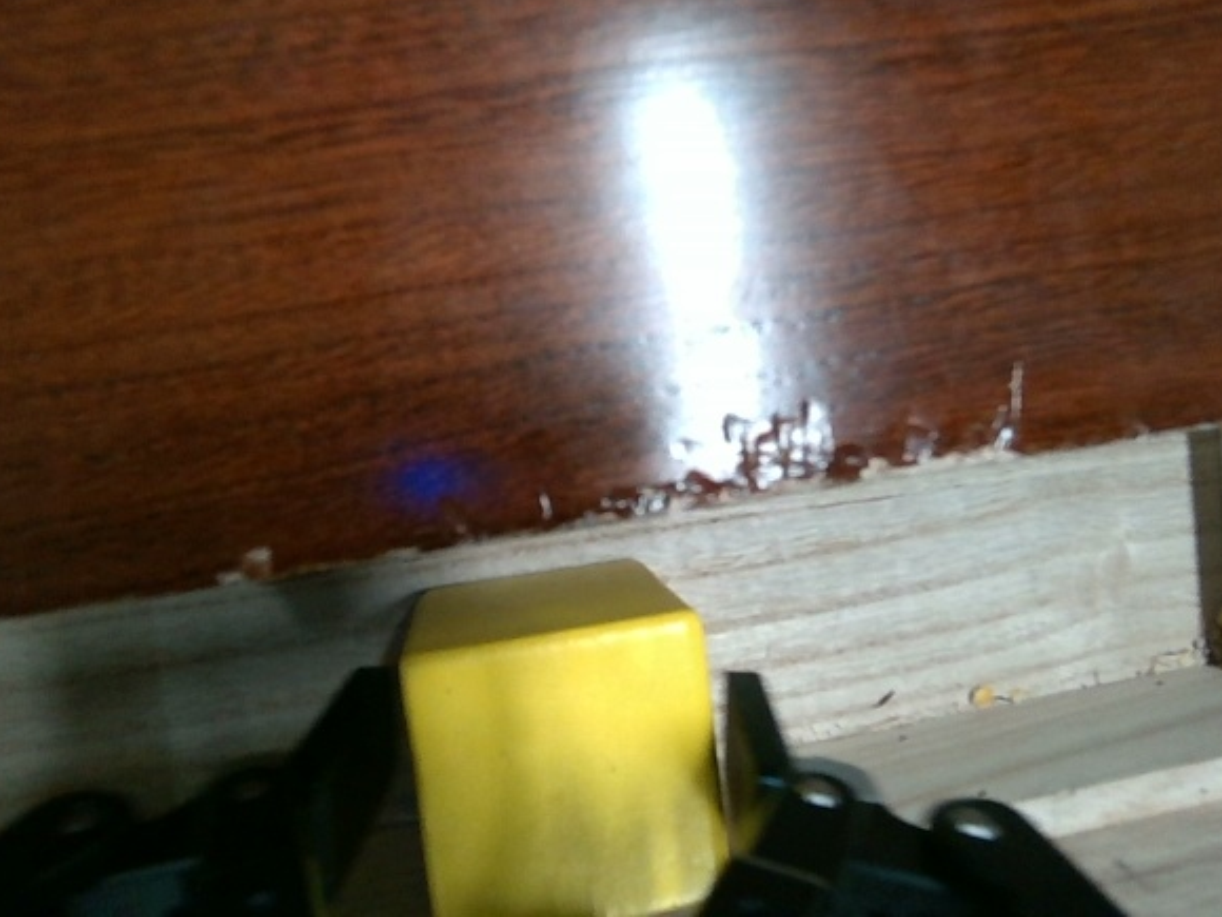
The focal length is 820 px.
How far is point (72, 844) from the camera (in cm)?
10.0
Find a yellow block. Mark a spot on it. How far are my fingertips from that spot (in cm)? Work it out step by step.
Where the fingertips would meet: pixel (564, 711), depth ≈ 16.4 cm
Yellow block: pixel (555, 686), depth ≈ 13.2 cm
Ahead = object depth - fingertip depth = 13.2 - 16.4 = -3.2 cm
Right of the fingertips ≈ 0.1 cm
Down from the fingertips ≈ -1.6 cm
Total distance = √(ahead² + right² + down²) = √((-3.2)² + 0.1² + (-1.6)²) = 3.6 cm
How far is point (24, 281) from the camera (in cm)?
8.3
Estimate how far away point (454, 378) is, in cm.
9.0
